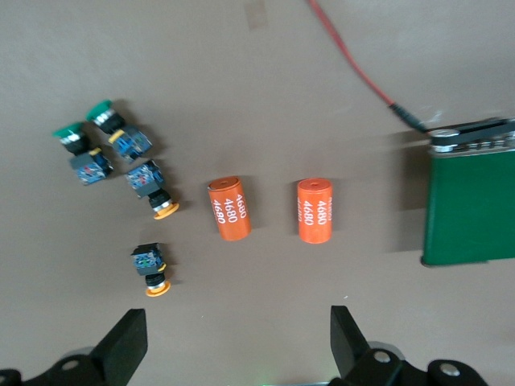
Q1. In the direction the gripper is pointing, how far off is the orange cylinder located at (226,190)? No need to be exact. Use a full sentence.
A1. Moving straight along its axis, the tool tip reaches the level of the orange cylinder located at (226,190) after 25 cm.

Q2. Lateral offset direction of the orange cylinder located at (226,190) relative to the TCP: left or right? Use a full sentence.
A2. To line up with the orange cylinder located at (226,190), the gripper must shift left.

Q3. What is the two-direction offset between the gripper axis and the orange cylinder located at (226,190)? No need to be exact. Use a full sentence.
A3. The alignment correction needed for the orange cylinder located at (226,190) in the tool frame is 3 cm to the left and 5 cm up.

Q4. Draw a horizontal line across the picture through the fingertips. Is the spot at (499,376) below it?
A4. Yes.

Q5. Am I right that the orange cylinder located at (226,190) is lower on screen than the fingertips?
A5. No.

